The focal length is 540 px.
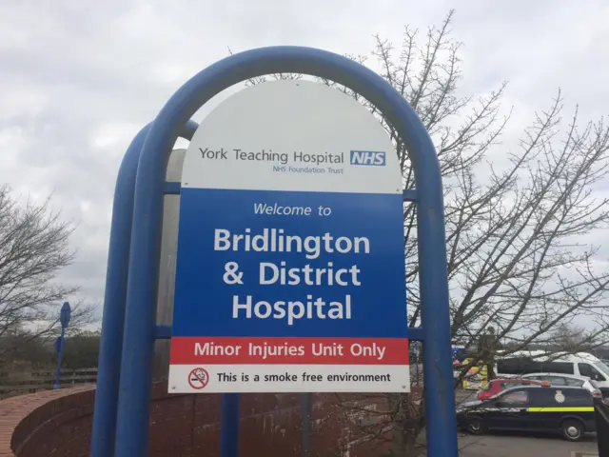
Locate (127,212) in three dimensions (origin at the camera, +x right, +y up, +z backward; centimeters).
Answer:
(-87, 8, -263)

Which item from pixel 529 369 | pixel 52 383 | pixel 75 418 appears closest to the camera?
pixel 75 418

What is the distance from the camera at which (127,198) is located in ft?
8.71

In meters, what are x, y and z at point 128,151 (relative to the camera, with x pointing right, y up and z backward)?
(-0.91, 0.40, -2.78)

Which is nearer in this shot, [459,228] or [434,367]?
[434,367]

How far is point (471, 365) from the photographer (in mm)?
3812

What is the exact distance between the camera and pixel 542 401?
1309 cm

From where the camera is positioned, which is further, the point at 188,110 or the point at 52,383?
the point at 52,383

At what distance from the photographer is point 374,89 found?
2582 millimetres

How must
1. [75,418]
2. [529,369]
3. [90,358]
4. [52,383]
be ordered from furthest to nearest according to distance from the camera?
[90,358], [52,383], [529,369], [75,418]

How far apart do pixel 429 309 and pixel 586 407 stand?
514 inches

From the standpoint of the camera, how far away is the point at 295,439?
259 inches

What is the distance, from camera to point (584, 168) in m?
3.77

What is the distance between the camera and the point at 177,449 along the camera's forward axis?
15.4ft

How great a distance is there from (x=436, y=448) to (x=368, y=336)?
21.6 inches

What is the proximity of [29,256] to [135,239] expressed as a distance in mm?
12811

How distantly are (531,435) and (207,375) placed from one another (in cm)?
1442

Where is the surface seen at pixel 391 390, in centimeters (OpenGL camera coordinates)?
(36, -67, -220)

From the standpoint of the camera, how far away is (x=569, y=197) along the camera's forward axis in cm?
377

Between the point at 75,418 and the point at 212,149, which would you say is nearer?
the point at 212,149

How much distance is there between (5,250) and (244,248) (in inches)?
512

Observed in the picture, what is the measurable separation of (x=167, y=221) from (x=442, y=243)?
1.30 m

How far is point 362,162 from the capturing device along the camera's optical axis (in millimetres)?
2443
